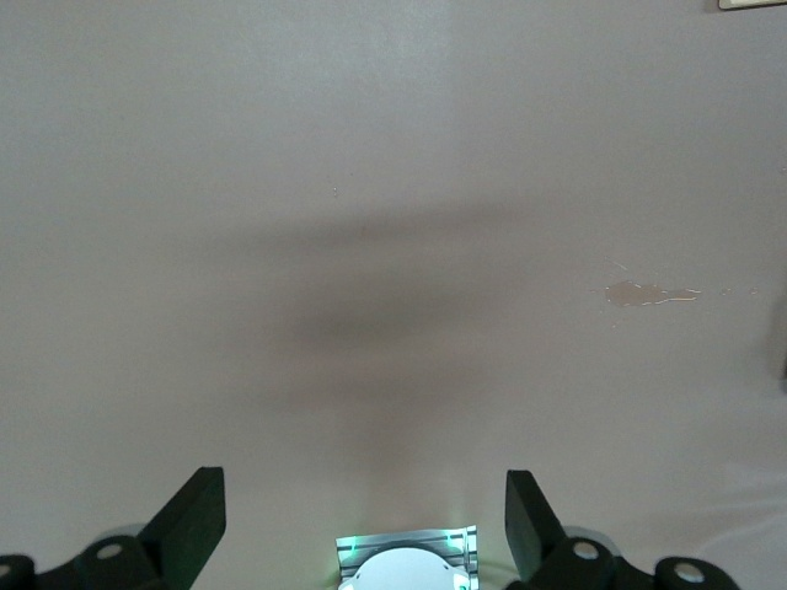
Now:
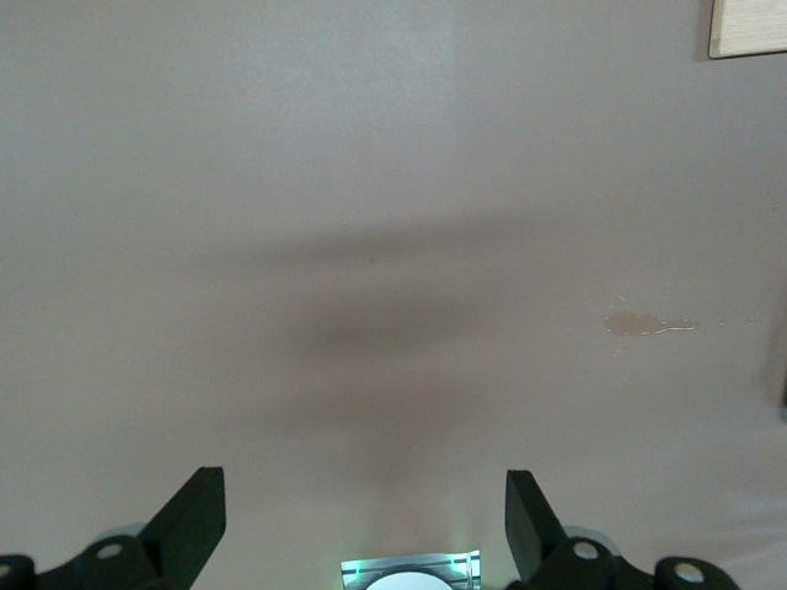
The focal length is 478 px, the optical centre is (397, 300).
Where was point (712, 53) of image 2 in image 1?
[723, 4]
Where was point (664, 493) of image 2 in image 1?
[663, 467]
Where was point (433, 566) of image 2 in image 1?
[429, 541]
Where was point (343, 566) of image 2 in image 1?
[338, 542]
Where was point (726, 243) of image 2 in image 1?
[731, 209]
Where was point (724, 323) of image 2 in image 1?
[728, 293]
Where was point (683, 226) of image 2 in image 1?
[687, 192]
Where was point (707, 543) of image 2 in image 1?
[705, 516]
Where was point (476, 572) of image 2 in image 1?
[473, 547]
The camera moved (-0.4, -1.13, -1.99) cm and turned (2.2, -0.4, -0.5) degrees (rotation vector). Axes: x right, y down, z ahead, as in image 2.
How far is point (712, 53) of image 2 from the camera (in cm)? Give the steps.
In image 1: (723, 4)
Lens distortion: small
Without the rotation = (723, 4) rotated by (-2.2, 0.4, 0.5) degrees = (723, 30)
Parallax in y = 30 - 53 = -23 px
Pixels from centre = 30 - 300 = -270 px
Depth = (focal length * move down - pixels from centre * move ahead) / parallax = (478 * (-1.13) - (-270) * (-1.99)) / (-23) = (-540.14 - 537.3) / (-23) = -1077.44 / (-23) = 46.8 cm
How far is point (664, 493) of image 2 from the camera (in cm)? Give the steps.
In image 1: (663, 467)
Lens distortion: small
Without the rotation = (663, 467) rotated by (-2.2, 0.4, 0.5) degrees = (670, 491)
Parallax in x = 670 - 664 = 6 px, too small to triangulate
Estimated depth ~ 63.9 cm
